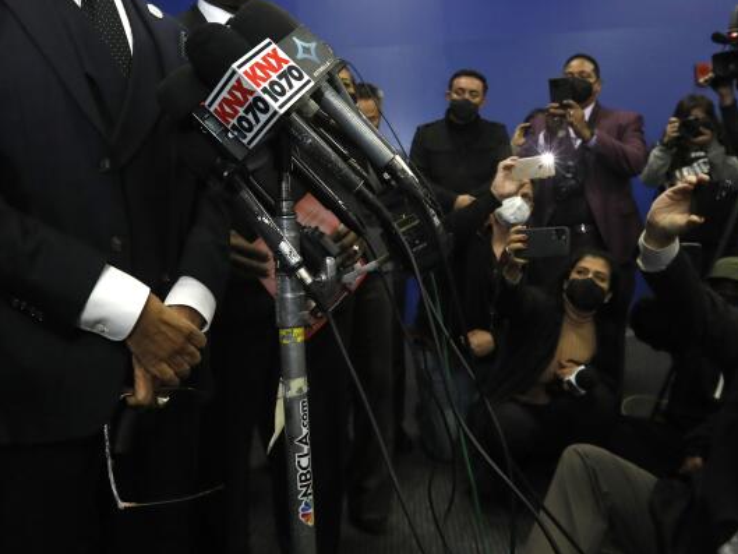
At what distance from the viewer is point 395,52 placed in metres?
5.73

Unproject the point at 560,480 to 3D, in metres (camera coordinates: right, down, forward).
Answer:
(0.52, 0.55, 2.37)

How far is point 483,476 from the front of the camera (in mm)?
3225

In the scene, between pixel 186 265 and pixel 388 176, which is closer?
pixel 388 176

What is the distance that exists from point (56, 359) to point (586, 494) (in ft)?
5.51

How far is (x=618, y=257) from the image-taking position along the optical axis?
4617 millimetres

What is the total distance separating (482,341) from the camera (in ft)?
11.7

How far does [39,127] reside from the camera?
1081 mm

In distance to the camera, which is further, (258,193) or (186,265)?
(186,265)

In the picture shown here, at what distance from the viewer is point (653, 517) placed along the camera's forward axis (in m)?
2.30

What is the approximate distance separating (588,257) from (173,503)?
8.46 ft

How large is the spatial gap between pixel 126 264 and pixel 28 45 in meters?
0.34

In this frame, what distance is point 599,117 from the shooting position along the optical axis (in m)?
4.69

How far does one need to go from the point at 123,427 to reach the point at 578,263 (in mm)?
2637

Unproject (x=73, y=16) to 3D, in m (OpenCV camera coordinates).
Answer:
(-0.44, -0.39, 1.13)

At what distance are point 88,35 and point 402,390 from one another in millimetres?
2636

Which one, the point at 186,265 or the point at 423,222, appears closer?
the point at 423,222

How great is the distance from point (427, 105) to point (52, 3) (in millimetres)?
4771

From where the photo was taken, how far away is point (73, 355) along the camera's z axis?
1.08 meters

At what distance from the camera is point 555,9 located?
18.6 ft

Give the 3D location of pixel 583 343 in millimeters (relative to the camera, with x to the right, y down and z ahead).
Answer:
(868, 255, 3409)
